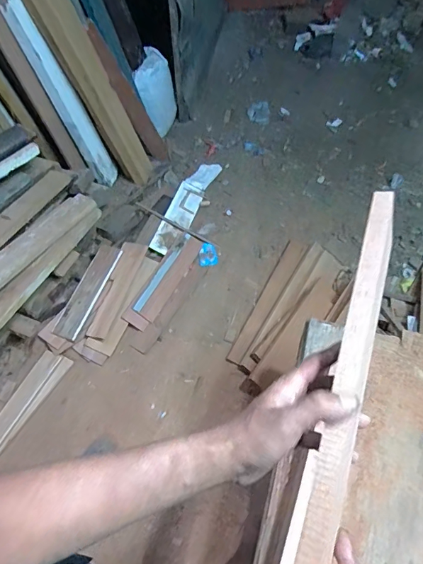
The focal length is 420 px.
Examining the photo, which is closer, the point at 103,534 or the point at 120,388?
the point at 103,534

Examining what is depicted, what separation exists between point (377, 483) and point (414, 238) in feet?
4.676

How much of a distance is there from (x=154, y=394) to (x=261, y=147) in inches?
60.15

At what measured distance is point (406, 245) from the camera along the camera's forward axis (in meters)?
1.903

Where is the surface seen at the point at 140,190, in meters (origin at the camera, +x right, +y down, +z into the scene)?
(-0.341, -0.437, 2.001)

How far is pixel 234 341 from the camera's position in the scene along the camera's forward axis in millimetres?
1614

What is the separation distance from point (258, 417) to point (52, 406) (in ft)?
4.383

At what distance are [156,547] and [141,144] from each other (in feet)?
5.533

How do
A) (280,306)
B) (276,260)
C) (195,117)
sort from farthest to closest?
(195,117)
(276,260)
(280,306)

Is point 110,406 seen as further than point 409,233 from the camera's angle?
No

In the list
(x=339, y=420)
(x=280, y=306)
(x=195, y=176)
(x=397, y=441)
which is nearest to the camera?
(x=339, y=420)

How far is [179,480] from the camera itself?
35.2 cm

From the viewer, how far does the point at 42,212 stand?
152.8 centimetres

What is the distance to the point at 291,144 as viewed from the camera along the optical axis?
95.75 inches

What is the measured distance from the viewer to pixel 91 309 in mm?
1650

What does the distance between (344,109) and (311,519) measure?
2.742m

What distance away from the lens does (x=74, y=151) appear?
1.859 metres

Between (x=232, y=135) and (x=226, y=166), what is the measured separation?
280 mm

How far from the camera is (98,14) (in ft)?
6.015

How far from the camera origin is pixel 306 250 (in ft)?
6.067

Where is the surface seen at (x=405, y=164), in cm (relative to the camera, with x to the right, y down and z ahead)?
(102.3, -61.9, 231.1)

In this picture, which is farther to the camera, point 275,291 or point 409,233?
point 409,233

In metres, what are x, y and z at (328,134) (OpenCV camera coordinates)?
(0.678, -0.862, 2.533)
